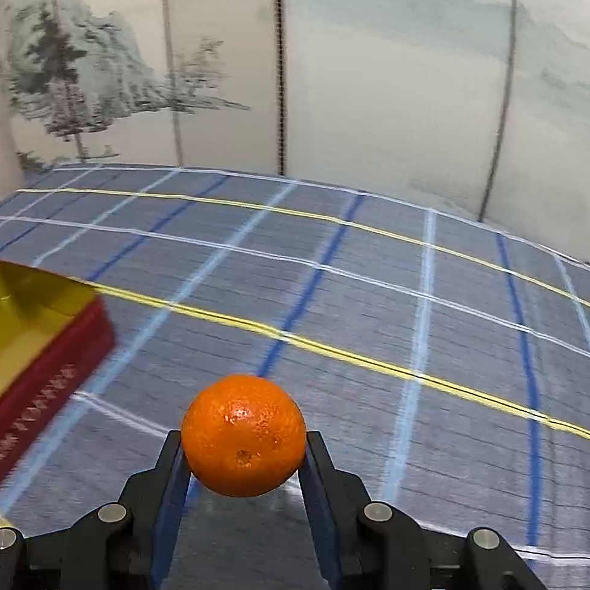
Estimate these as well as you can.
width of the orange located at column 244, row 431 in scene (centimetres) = 4
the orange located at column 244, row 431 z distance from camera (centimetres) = 10
